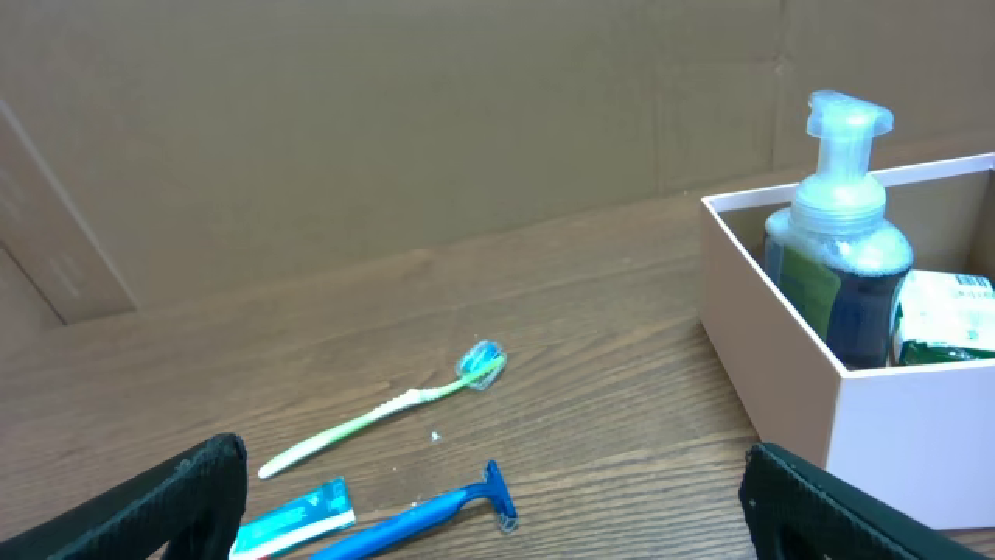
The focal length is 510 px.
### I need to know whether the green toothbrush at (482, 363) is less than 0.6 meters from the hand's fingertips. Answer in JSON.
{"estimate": true}

